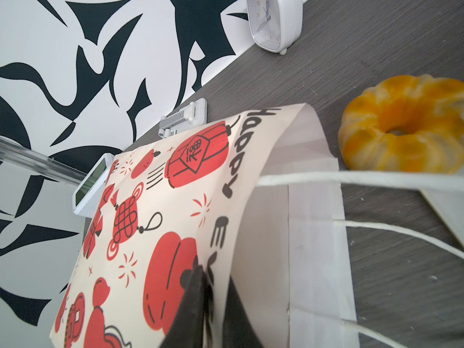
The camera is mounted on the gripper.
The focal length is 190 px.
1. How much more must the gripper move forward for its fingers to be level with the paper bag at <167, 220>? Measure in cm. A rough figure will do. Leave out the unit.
5
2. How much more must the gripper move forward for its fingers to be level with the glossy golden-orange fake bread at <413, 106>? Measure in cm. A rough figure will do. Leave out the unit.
10
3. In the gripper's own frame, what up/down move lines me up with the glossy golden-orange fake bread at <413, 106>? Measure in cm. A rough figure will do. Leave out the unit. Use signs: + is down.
-6
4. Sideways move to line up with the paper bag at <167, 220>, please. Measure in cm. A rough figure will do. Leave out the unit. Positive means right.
-3
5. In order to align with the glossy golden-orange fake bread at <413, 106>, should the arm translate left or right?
right
